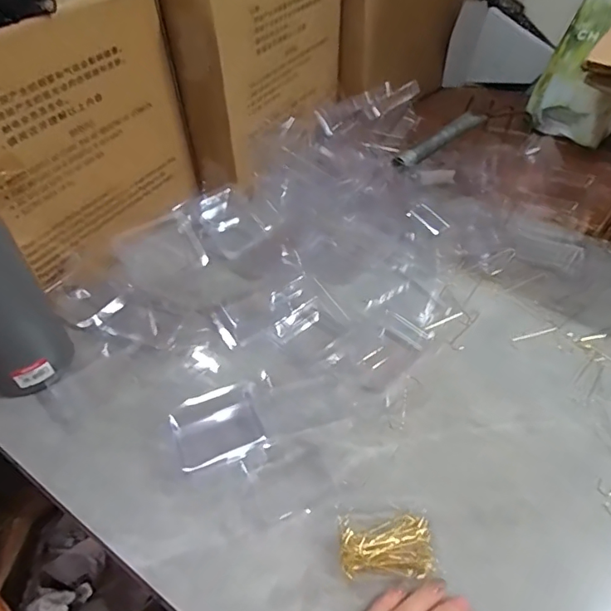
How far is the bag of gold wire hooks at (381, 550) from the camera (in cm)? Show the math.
Edge pixels: (339, 546), (432, 546)
Physical span ≈ 7.0 cm
Span in the image = 432 - 339 = 93 px
Focal length ≈ 500 px
Depth = focal length * physical span / span in the image = 500 * 7.0 / 93 = 37.6 cm
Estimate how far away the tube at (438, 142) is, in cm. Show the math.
Edge pixels: (397, 166), (479, 114)
Physical span ≈ 13.5 cm
Span in the image = sqrt((479 - 397)^2 + (166 - 114)^2) = 97 px
Depth = focal length * physical span / span in the image = 500 * 13.5 / 97 = 69.6 cm
